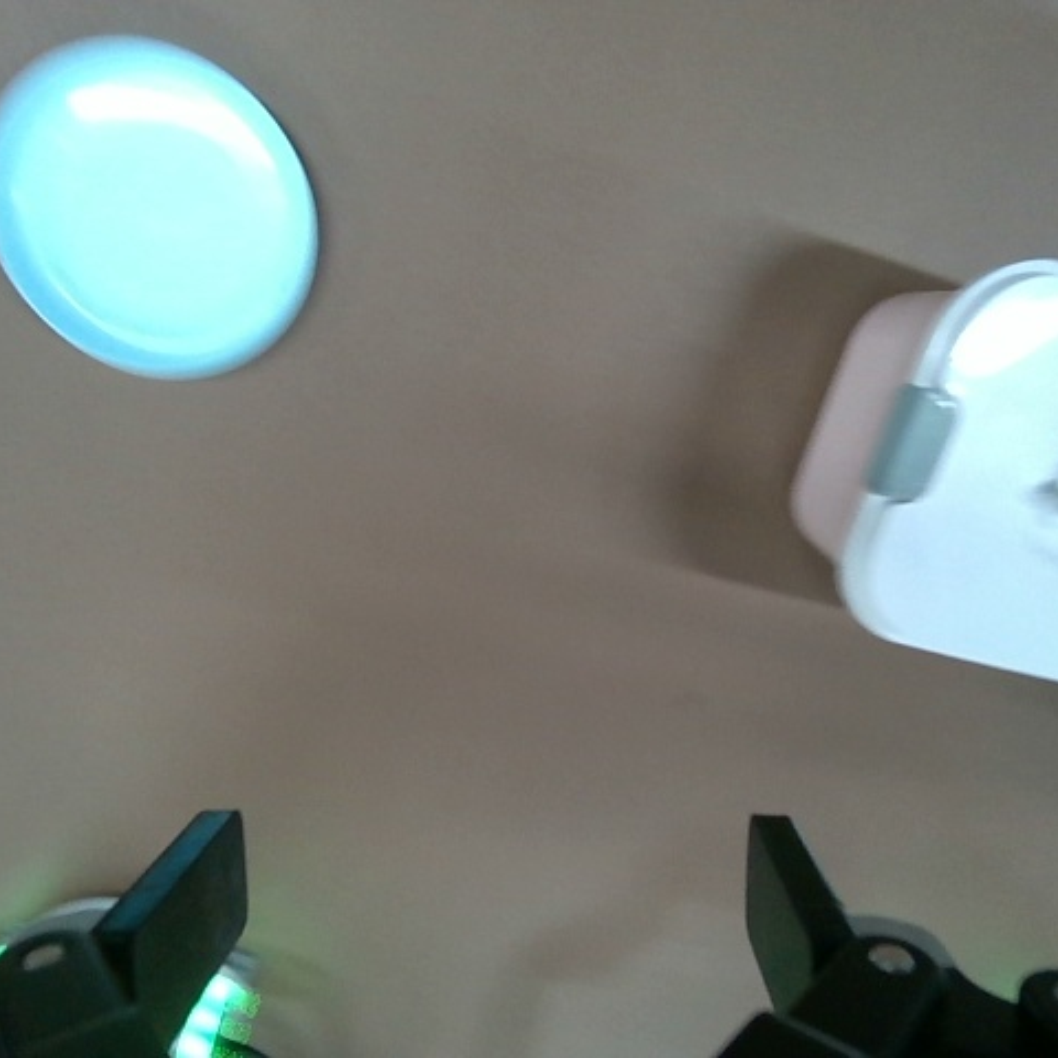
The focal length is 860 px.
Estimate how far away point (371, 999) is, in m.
0.744
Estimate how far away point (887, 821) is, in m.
0.773
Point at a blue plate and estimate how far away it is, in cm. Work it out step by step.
Position in the image: (144, 206)
Edge pixels: (39, 316), (257, 98)
Apparent span = sqrt((257 - 39)^2 + (316 - 98)^2) = 308 px
Real span ≈ 18.5 cm
Depth = focal length * real span / apparent span = 860 * 18.5 / 308 = 51.7 cm
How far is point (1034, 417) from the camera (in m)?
0.493
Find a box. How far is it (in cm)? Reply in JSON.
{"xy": [1039, 474], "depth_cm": 50.6}
